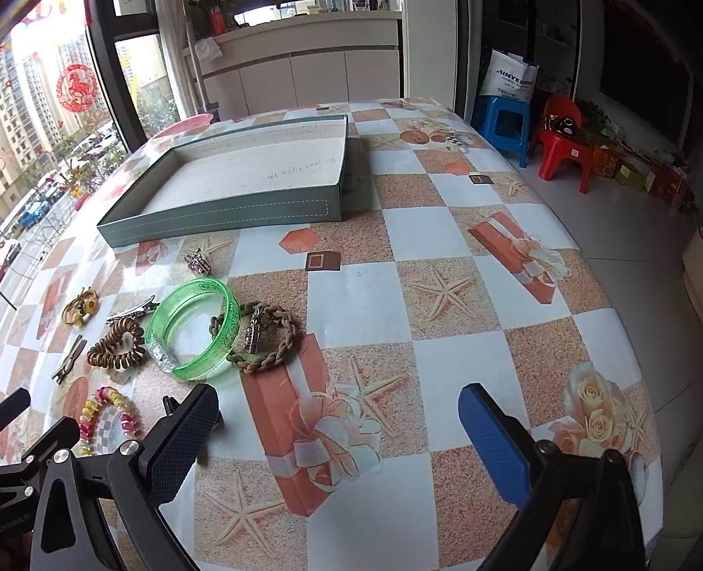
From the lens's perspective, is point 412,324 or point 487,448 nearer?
point 487,448

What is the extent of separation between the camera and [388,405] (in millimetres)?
140

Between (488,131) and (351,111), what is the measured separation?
134.8 cm

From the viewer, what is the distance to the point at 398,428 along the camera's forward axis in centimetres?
13.2

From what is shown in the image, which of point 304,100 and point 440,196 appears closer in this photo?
point 440,196

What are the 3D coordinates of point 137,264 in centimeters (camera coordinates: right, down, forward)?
(-21.4, -2.5, 22.9)

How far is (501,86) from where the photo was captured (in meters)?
1.14

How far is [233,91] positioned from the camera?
4.053ft

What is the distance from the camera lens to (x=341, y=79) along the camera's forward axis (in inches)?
49.47

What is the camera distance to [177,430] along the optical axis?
0.07 meters

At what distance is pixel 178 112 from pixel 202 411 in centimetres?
188.5

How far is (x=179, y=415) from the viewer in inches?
2.92

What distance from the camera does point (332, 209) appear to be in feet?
0.75

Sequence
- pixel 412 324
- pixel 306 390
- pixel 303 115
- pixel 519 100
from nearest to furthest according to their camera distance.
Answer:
pixel 306 390 < pixel 412 324 < pixel 303 115 < pixel 519 100

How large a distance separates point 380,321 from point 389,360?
0.089ft

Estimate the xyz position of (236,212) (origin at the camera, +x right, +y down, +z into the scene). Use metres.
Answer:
(-0.101, -0.065, 0.231)

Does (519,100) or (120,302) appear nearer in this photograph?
(120,302)

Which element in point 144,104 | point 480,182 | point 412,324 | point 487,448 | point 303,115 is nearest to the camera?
point 487,448

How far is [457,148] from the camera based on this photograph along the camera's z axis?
33.0 centimetres

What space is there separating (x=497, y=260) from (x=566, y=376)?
102mm

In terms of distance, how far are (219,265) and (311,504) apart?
0.614ft

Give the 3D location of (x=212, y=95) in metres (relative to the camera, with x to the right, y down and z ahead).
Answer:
(-0.770, -1.106, 1.219)

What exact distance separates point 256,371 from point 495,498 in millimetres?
153
